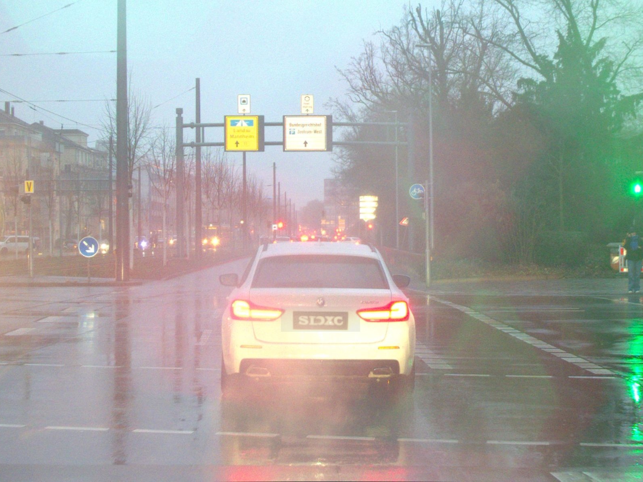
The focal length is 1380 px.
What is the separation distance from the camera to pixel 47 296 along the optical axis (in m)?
40.5

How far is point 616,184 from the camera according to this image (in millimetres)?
58881

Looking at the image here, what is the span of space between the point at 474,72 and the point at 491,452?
55670 millimetres

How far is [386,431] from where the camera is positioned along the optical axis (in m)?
12.0

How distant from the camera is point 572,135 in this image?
192ft

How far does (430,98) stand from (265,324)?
53.5 m

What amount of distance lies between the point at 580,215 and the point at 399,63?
41.0 feet

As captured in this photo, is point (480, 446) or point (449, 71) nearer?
point (480, 446)

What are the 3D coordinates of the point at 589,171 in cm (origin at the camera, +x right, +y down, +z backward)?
(1163, -301, -5975)

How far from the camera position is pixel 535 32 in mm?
67378

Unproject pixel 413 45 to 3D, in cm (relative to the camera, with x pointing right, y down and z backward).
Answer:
(432, -913, -6480)

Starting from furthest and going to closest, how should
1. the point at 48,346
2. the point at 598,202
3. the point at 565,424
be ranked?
1. the point at 598,202
2. the point at 48,346
3. the point at 565,424

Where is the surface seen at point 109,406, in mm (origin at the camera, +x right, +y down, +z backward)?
(-6247, 4860, -40650)

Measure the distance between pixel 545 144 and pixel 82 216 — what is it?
911 inches

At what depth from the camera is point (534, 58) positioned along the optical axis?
6674 centimetres

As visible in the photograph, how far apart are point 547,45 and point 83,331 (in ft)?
113

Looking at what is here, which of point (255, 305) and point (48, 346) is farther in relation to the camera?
point (48, 346)

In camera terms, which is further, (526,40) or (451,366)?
(526,40)

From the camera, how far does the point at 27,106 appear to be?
44601 millimetres

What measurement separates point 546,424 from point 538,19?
57.5 metres

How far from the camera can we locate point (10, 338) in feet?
132

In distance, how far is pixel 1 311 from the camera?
132 ft

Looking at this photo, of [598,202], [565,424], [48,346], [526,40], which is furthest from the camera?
[526,40]
